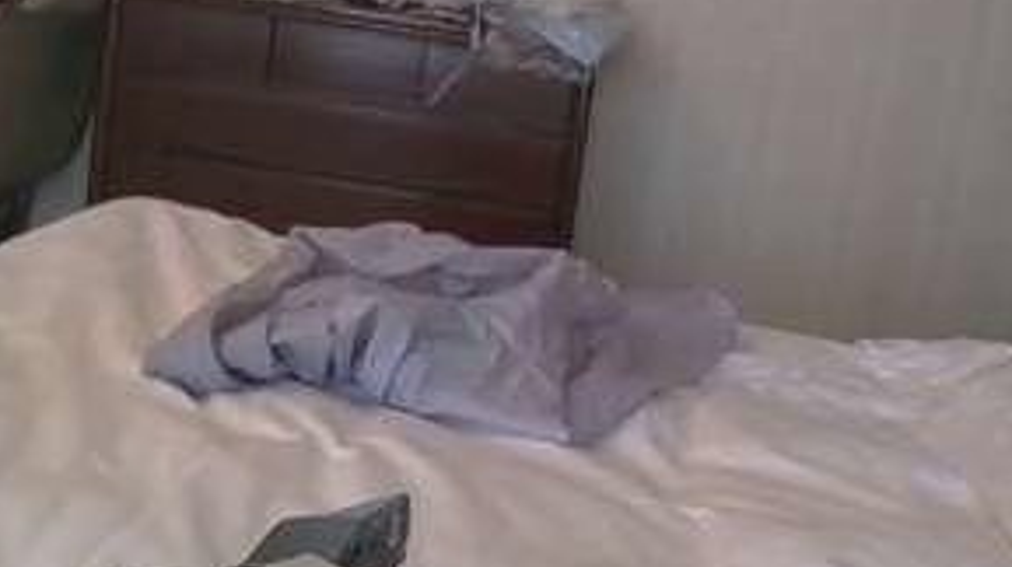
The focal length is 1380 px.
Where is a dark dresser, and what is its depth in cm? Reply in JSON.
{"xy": [278, 113], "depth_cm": 321.5}
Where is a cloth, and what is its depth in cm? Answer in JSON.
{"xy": [520, 341], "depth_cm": 127.6}
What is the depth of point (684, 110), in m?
3.70
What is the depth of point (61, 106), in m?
3.45
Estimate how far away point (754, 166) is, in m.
3.73
